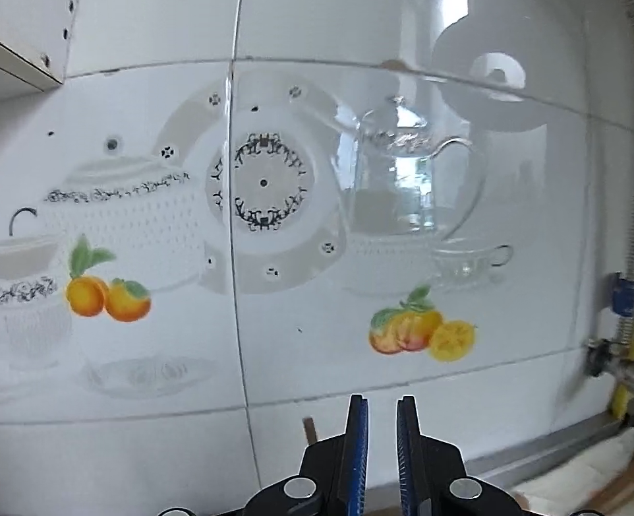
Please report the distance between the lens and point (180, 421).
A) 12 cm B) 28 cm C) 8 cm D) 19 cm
B
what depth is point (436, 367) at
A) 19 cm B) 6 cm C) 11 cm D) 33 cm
D
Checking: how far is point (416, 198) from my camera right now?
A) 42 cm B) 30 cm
B
